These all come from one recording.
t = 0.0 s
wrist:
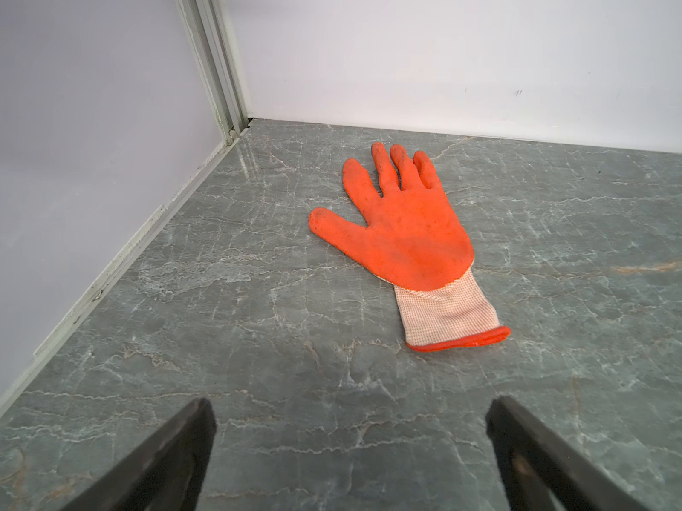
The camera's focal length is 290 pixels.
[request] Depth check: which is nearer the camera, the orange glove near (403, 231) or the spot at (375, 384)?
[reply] The nearer one is the spot at (375, 384).
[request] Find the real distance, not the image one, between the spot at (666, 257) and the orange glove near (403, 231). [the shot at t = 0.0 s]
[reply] Looks like 219 mm.
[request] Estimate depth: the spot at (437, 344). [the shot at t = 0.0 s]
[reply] Its depth is about 187 mm.
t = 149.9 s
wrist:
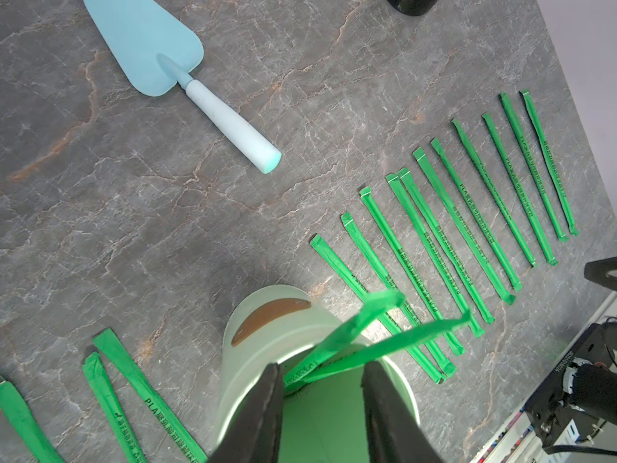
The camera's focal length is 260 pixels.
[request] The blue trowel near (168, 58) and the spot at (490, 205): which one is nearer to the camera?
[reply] The blue trowel near (168, 58) is closest.
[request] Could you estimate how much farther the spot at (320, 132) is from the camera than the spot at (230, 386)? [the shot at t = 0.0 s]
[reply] by 205 mm
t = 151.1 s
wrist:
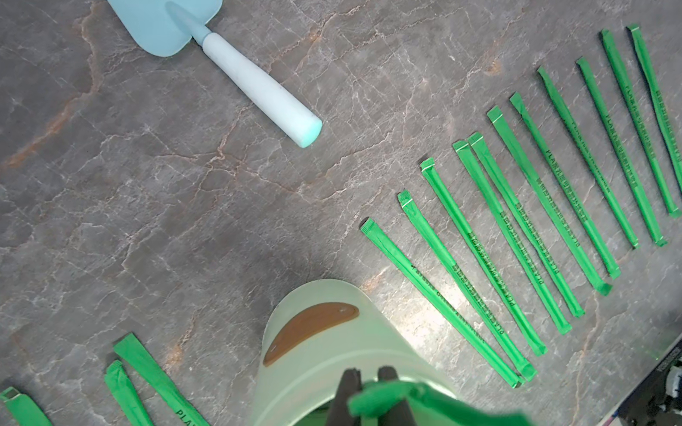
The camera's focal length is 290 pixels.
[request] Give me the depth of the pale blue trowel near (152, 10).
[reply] That's 226 mm.
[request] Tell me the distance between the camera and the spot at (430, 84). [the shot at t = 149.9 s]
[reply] It's roughly 337 mm from the lens.
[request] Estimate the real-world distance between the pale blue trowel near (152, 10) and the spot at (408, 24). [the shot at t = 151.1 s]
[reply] They're about 207 mm apart.
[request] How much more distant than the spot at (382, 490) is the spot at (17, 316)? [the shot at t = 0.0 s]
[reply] Roughly 67 mm.
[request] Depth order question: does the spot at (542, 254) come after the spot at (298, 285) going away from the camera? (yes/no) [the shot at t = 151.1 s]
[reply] yes
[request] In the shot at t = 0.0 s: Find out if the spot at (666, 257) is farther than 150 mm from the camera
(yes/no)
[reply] yes
